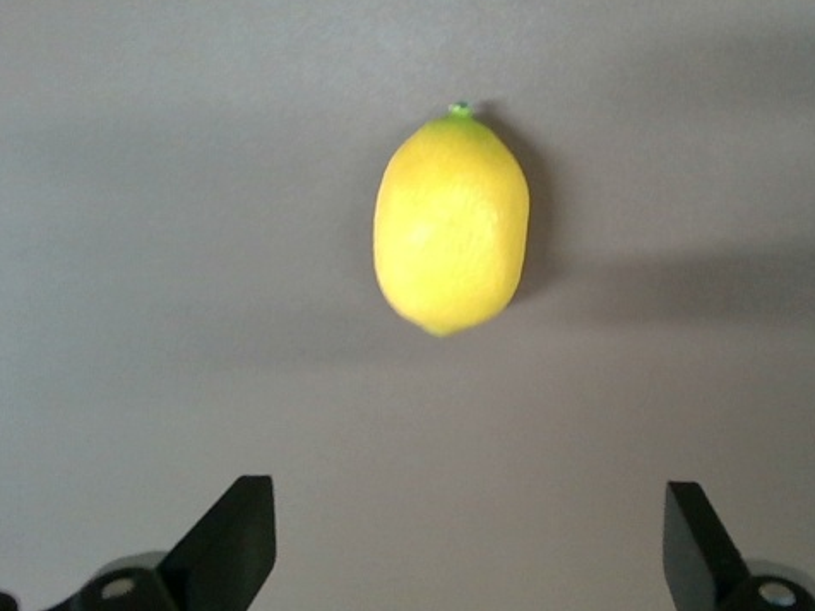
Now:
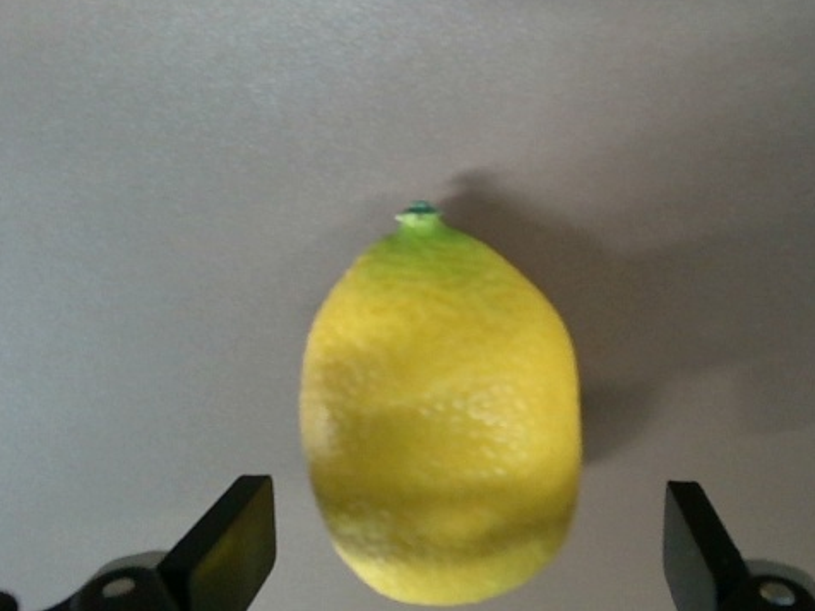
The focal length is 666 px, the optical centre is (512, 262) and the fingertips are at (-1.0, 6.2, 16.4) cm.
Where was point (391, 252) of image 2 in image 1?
[440, 125]
